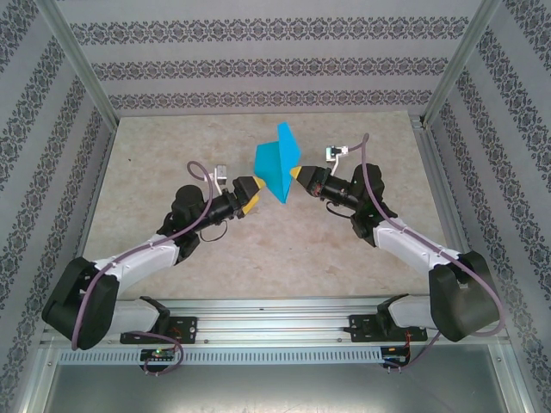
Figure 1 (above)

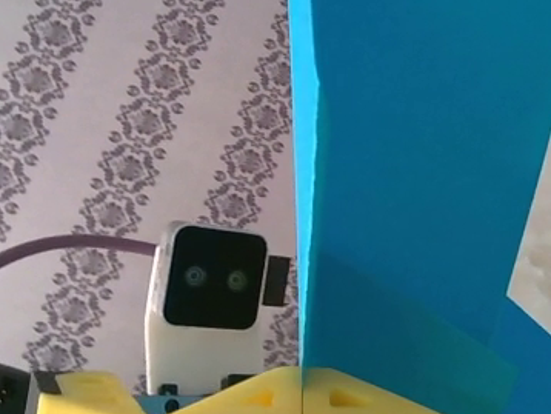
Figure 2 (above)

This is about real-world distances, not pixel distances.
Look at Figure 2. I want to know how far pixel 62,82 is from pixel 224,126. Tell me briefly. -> Close to 20.4 cm.
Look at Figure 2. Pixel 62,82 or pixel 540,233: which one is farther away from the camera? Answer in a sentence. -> Pixel 62,82 sits farther back.
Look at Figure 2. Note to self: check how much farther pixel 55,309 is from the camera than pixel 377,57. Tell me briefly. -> 66.8 cm, approximately.
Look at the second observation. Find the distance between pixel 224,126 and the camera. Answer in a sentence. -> Pixel 224,126 sits about 77.4 cm away.
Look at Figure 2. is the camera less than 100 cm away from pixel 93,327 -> Yes
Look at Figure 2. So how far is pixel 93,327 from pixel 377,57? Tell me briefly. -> Straight line: 73.6 cm.
